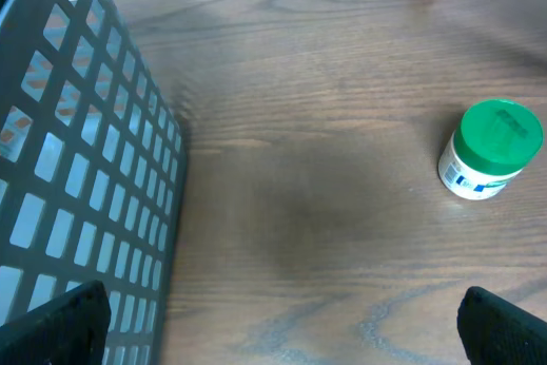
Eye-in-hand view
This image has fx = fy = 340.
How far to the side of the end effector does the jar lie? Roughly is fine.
0.17 m right
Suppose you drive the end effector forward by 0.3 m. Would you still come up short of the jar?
no
